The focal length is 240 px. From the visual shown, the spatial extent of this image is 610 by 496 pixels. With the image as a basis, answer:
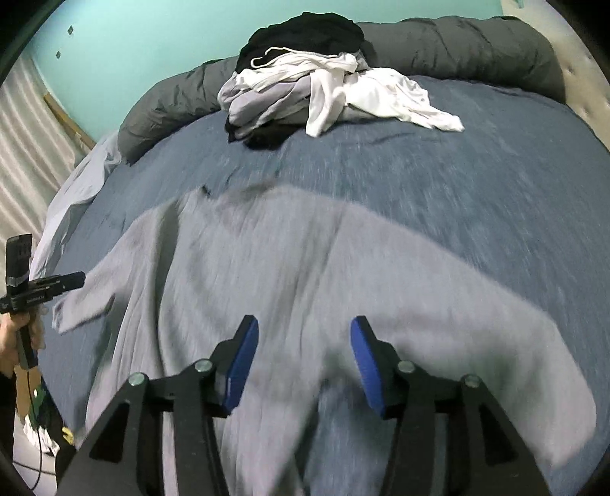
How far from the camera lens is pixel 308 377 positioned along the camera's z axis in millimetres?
182

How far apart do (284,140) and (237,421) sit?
1.463ft

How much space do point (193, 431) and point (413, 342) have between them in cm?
17.8

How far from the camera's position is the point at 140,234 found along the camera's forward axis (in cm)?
36.9

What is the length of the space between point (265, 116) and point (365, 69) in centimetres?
25.1

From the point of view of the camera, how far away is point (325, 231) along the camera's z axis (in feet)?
0.80

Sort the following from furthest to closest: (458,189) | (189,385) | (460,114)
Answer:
(460,114)
(458,189)
(189,385)

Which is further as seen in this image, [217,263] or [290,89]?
[290,89]

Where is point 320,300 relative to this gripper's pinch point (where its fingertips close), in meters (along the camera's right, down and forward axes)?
(0.014, -0.001, 0.081)

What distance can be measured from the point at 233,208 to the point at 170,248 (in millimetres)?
126

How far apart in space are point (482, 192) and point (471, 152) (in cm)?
9.3

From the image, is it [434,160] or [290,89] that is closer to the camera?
[434,160]

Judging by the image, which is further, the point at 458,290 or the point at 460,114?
the point at 460,114

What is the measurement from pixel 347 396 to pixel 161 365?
22.5 centimetres

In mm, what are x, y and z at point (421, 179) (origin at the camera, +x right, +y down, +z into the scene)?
(151, -105, 258)

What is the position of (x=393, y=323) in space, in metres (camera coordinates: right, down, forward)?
(0.077, 0.053, 0.185)

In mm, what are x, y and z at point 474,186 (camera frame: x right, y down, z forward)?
(217, -96, 227)

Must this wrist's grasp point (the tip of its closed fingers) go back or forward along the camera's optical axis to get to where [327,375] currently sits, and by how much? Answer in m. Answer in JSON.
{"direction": "forward", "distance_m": 0.051}

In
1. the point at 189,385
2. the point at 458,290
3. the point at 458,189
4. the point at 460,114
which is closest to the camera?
the point at 189,385

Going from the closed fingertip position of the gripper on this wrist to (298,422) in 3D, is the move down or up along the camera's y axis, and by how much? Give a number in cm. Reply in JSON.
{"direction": "down", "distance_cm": 10.1}

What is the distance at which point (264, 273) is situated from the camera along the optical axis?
24.7cm

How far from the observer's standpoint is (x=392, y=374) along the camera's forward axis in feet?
0.25

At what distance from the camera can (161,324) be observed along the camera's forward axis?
261 millimetres

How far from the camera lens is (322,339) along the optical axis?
0.19 metres

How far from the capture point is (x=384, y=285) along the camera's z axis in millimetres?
195

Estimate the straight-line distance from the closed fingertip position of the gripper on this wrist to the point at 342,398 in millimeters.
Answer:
91

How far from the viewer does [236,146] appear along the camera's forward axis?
1.516 feet
